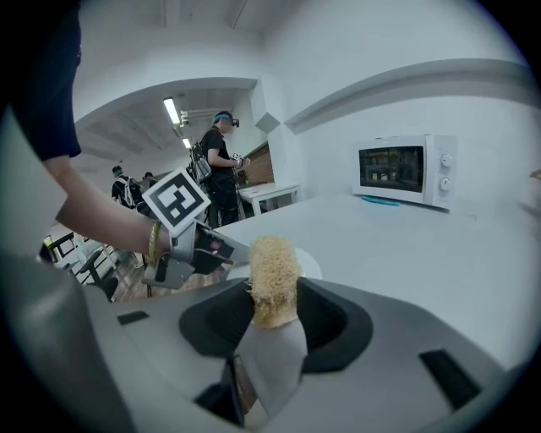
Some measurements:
**Question:** Depth-wise, the spot at pixel (x=272, y=284) or the spot at pixel (x=197, y=134): which comes first?
(A) the spot at pixel (x=272, y=284) (B) the spot at pixel (x=197, y=134)
**Answer:** A

**Question:** Give me the depth of the spot at pixel (x=343, y=132).
(A) 46.8 centimeters (B) 12.5 centimeters (C) 90.7 centimeters (D) 24.2 centimeters
**Answer:** C

**Question:** How far away does the spot at pixel (x=307, y=113) sit from the point where this was shot?
(A) 229.8 centimeters (B) 109.1 centimeters (C) 483.8 centimeters (D) 51.8 centimeters
**Answer:** B

**Question:** How far from the camera would you say the spot at pixel (x=295, y=127) is?
(A) 137.2 centimeters (B) 86.8 centimeters
**Answer:** A

